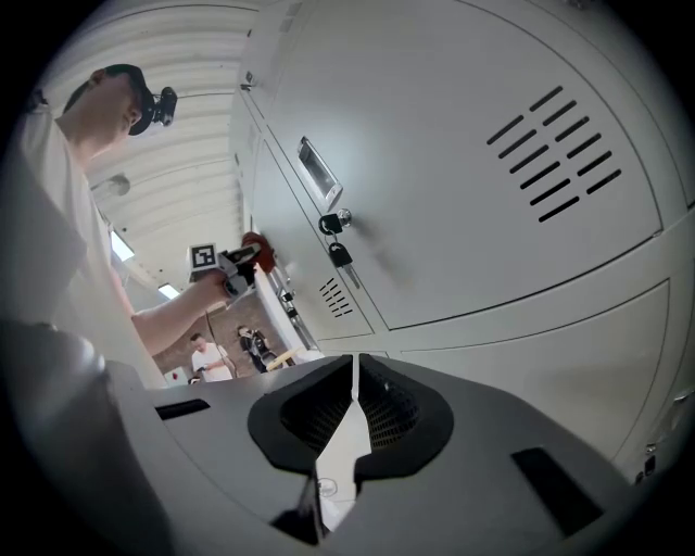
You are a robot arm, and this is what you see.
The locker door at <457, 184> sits 8.6 cm from the camera.
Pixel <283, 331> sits 335.5 cm from the camera.
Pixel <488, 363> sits 10.6 cm from the camera.
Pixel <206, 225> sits 176.6 cm from the camera.
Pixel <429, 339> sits 14.7 cm from the camera.
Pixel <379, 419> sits 7.7 cm from the camera.
